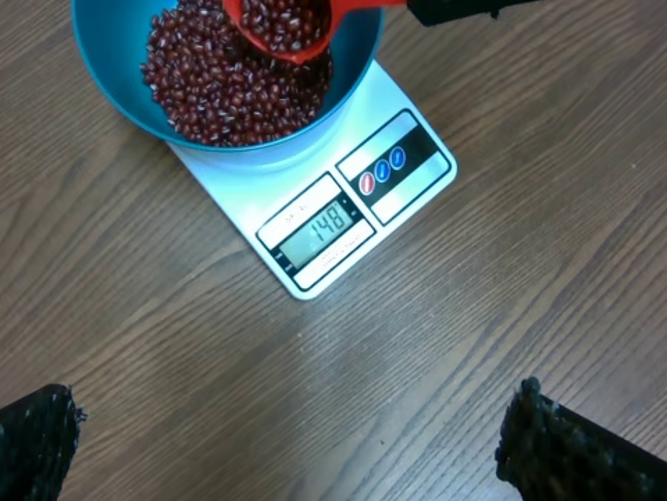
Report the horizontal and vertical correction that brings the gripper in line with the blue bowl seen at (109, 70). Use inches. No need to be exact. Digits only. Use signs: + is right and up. -4, 2
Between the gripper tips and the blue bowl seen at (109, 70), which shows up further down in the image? the gripper tips
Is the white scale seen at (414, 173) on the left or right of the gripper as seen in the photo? right
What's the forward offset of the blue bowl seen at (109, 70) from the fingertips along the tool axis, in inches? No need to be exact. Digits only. 8
